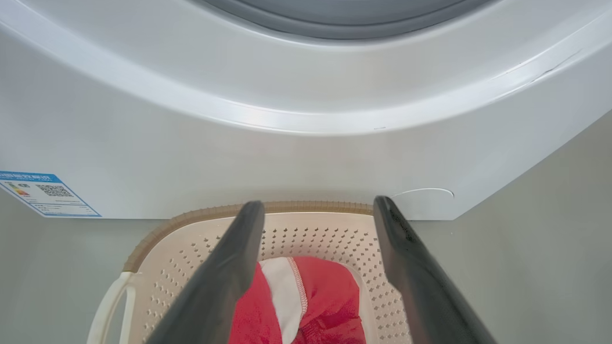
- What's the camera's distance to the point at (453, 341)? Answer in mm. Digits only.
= 56
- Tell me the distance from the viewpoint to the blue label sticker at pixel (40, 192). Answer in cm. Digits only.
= 31.1
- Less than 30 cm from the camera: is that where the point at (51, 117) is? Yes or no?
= yes
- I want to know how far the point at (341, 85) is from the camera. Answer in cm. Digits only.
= 22.2
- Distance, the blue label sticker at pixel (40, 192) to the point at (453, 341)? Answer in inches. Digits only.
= 15.9
